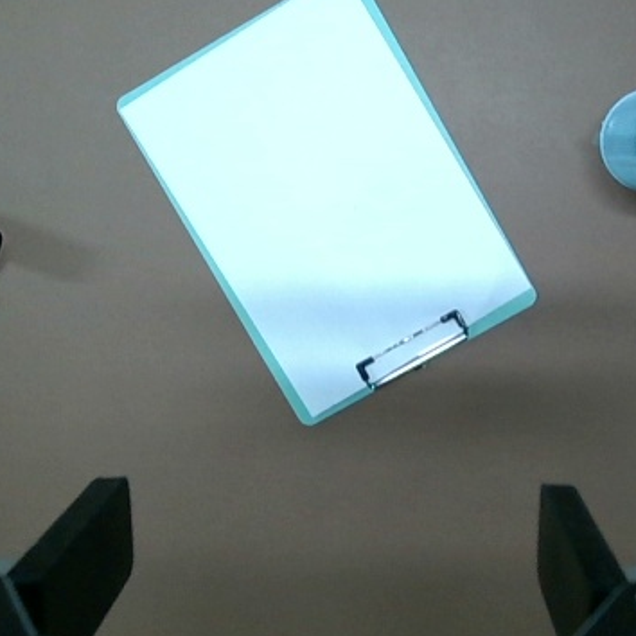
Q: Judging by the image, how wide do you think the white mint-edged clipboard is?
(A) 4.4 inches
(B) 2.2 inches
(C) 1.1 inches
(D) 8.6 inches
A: D
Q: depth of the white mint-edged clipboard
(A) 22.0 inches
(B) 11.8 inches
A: A
